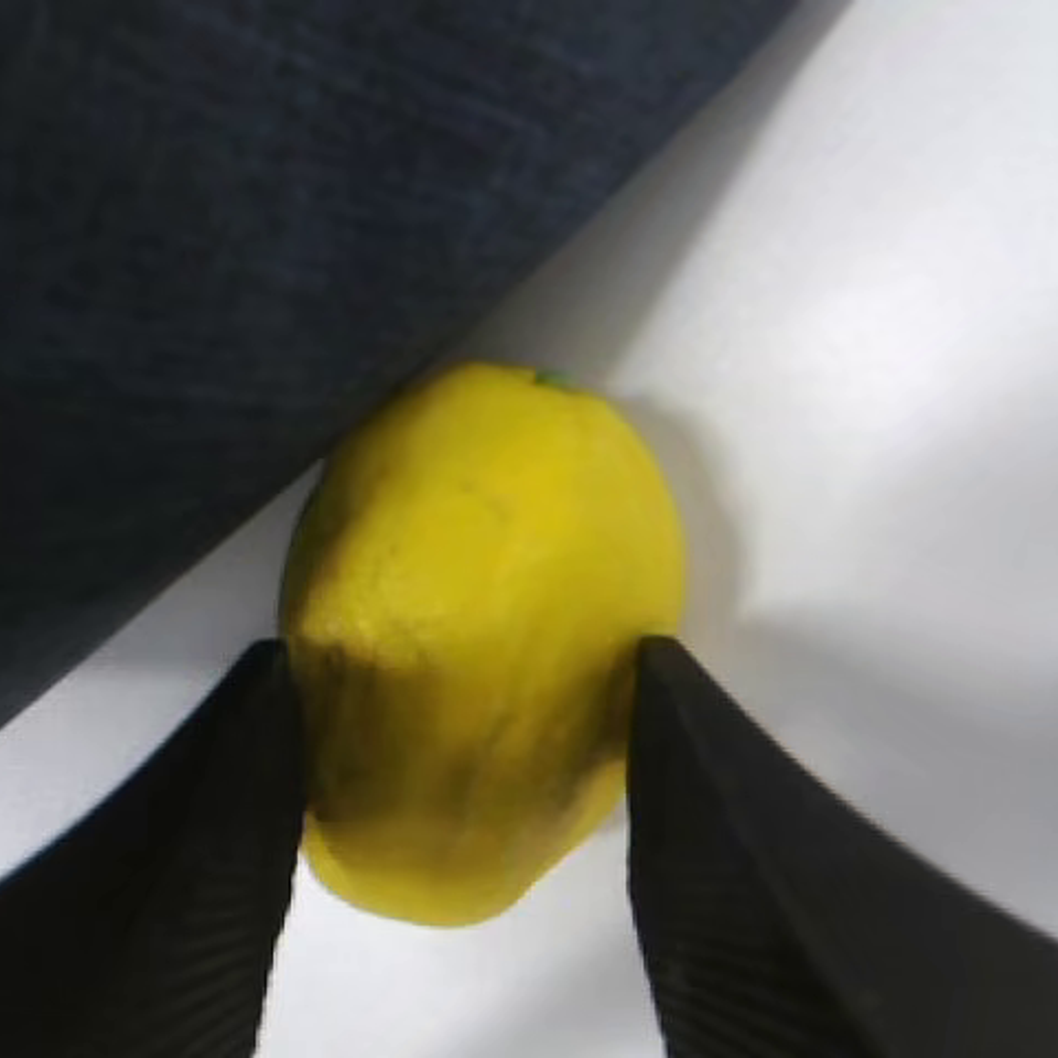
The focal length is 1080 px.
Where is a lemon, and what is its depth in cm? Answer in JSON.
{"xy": [488, 552], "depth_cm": 11.7}
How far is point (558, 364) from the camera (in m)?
0.15
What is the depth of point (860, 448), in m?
0.13
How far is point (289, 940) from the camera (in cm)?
18.0
